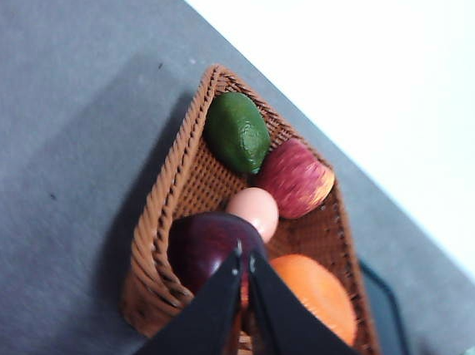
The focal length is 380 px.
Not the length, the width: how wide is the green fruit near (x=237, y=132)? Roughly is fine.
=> 6 centimetres
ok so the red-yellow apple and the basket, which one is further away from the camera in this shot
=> the red-yellow apple
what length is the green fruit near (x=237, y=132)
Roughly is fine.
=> 8 centimetres
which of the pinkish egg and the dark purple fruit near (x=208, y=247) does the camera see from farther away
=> the pinkish egg
